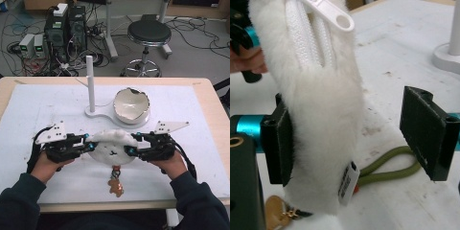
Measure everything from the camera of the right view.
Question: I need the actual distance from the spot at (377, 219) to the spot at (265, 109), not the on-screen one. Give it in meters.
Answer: Estimated: 0.222 meters.

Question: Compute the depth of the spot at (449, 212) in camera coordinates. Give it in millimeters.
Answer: Roughly 159 millimeters.

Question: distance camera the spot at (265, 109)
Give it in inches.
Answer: Approximately 12.0 inches.

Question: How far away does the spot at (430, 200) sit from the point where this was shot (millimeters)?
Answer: The camera is 168 millimeters from the spot at (430, 200).

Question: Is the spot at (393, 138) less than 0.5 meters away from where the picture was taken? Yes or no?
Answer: yes

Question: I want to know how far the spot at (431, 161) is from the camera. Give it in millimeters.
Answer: I'd estimate 88 millimeters.

